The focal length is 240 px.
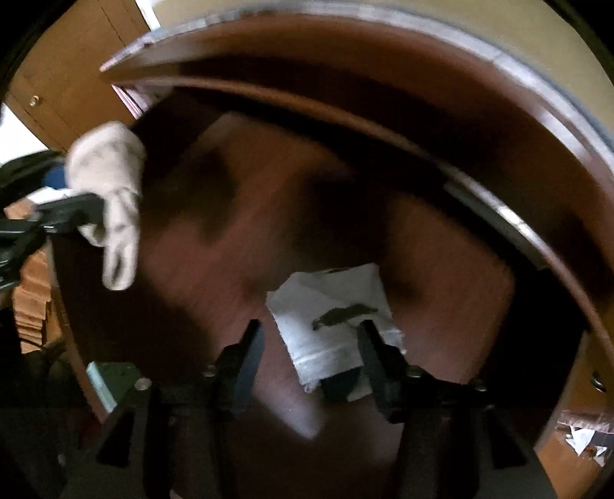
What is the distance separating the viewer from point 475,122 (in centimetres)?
10.9

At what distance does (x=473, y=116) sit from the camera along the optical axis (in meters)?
0.11

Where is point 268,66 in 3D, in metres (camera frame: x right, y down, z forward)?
(-0.038, -0.183, 0.159)

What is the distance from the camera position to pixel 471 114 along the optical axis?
107 millimetres

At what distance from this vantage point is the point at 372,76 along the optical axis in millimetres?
131

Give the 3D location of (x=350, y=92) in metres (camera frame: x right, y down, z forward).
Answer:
(0.031, -0.129, 0.142)

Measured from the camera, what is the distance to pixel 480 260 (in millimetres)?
184

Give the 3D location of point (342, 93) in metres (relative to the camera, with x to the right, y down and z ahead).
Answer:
(0.025, -0.130, 0.144)

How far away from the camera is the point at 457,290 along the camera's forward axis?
0.592ft

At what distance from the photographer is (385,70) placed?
123 mm

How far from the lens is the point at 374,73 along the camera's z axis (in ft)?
0.42

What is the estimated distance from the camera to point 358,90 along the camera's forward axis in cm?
13.9
